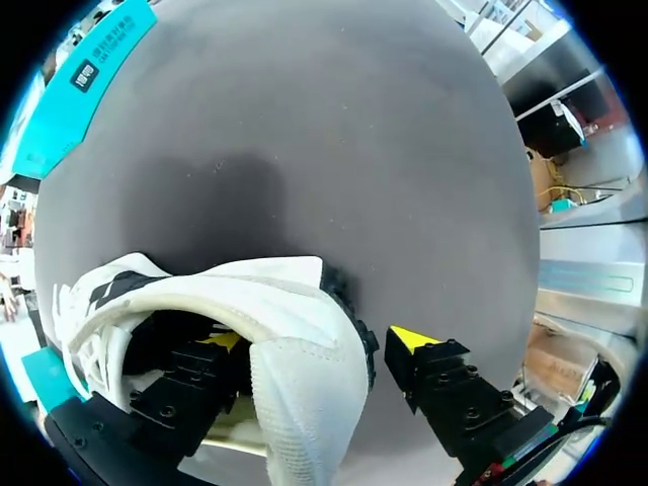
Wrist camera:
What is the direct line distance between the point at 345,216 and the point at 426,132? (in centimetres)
11.1
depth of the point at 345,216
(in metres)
0.149
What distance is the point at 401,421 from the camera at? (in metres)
0.150
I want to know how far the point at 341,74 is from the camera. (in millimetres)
151
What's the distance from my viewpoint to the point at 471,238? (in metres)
0.154
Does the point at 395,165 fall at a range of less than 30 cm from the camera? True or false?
True.
